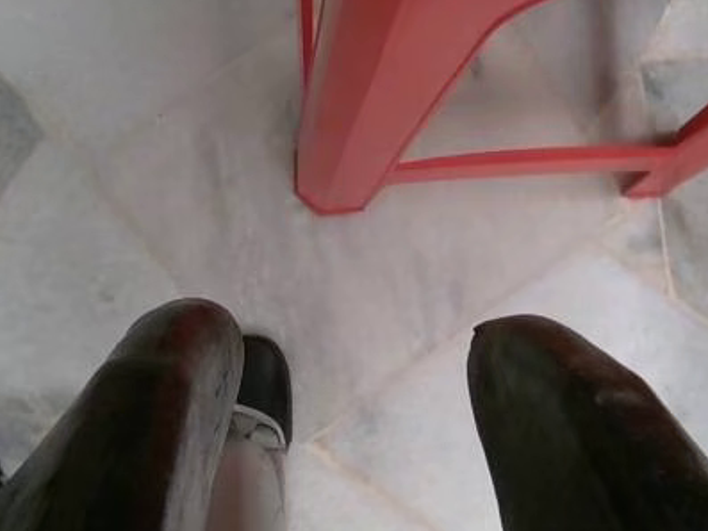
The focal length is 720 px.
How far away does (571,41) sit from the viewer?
0.664 metres

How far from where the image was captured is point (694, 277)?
666mm

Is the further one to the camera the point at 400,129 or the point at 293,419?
the point at 293,419

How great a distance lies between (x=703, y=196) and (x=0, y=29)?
659 mm

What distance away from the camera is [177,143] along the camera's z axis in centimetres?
64.4

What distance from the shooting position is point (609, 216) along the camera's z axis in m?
0.662

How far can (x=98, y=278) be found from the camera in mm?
637

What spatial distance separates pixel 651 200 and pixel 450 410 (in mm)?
264

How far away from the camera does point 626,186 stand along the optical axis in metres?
0.652

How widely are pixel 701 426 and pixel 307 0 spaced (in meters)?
0.507

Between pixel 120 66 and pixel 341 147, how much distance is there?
0.324 meters

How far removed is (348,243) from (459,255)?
0.100 meters

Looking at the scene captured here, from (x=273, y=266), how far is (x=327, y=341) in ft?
0.272

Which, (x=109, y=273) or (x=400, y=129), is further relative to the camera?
(x=109, y=273)

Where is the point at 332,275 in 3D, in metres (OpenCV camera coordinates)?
(-0.020, 0.009, 0.645)

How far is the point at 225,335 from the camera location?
3.85 inches

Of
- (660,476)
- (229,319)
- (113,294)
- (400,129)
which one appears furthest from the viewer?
(113,294)

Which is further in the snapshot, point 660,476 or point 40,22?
point 40,22

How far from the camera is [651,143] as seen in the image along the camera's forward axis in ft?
2.185

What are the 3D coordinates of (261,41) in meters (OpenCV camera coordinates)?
(-0.085, -0.202, 0.650)

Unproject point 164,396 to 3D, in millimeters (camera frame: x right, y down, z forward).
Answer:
(-19, 13, 70)

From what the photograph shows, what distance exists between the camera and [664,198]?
665 millimetres

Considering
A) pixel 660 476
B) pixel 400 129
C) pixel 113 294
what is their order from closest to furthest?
pixel 660 476 < pixel 400 129 < pixel 113 294
